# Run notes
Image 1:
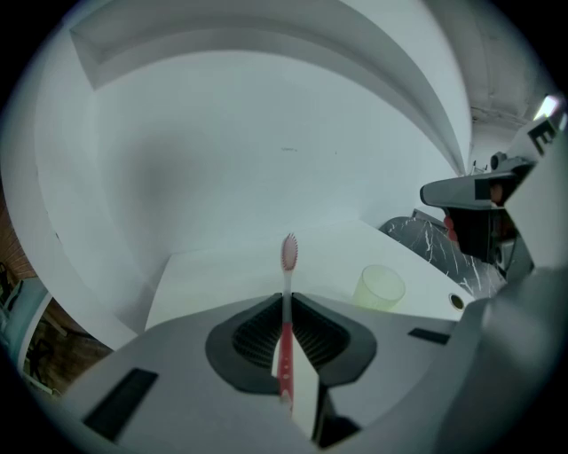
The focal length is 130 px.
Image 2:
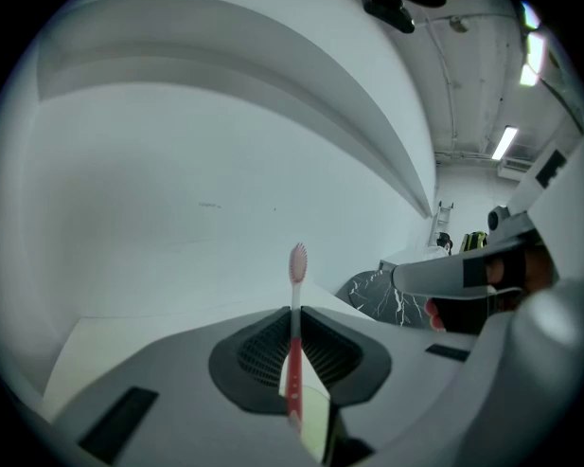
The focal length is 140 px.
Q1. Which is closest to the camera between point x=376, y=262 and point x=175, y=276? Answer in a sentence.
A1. Point x=376, y=262 and point x=175, y=276 differ in depth, and the closer of them is point x=175, y=276.

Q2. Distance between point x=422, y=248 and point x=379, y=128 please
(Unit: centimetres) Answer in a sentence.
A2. The actual distance between point x=422, y=248 and point x=379, y=128 is close to 370.0 cm.

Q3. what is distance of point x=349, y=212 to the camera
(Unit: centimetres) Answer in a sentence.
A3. Relative to the camera, point x=349, y=212 sits at a depth of 62.6 cm.

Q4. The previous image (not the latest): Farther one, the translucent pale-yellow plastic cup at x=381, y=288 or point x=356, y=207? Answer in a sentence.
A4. Out of the translucent pale-yellow plastic cup at x=381, y=288 and point x=356, y=207, the one further from the camera is point x=356, y=207.

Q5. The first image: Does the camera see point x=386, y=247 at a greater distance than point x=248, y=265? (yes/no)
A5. yes

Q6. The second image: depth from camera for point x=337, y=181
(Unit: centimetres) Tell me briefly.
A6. Point x=337, y=181 is at a depth of 53.8 cm.

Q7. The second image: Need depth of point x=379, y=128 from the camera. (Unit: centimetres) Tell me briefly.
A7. The distance from the camera to point x=379, y=128 is 50.0 cm.

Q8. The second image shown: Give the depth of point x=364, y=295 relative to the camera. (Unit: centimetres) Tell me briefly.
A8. Point x=364, y=295 lies at roughly 58.4 cm from the camera.

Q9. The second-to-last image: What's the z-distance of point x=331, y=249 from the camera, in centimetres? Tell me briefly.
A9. Point x=331, y=249 lies at roughly 41.1 cm from the camera.

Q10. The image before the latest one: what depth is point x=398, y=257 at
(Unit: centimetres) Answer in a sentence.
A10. From where the picture was taken, point x=398, y=257 is about 36.4 cm away.

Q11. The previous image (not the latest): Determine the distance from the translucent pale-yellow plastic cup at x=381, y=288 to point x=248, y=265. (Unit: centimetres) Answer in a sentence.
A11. In the real scene, the translucent pale-yellow plastic cup at x=381, y=288 and point x=248, y=265 are separated by 31.3 cm, point to point.

